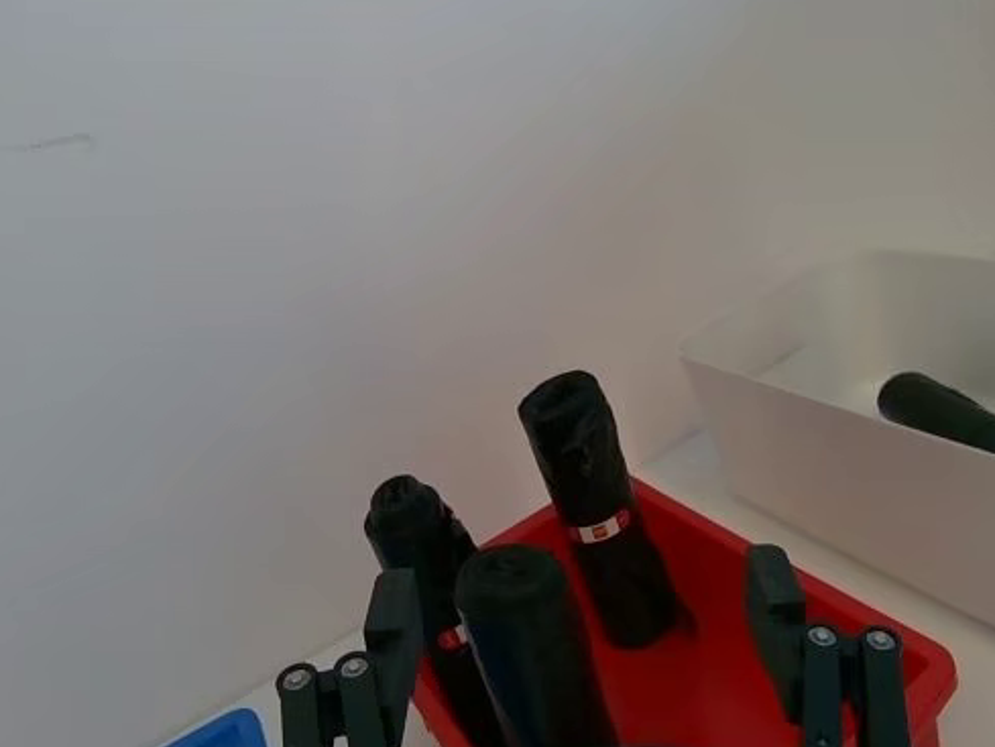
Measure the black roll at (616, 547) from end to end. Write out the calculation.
Real size ≈ 15.9 cm
Endpoints: (551, 378), (653, 640)
Size in the image = √((653 − 551)² + (640 − 378)²) = 281 px
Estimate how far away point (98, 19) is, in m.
0.415
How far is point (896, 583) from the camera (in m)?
0.437
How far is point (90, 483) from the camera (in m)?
0.446
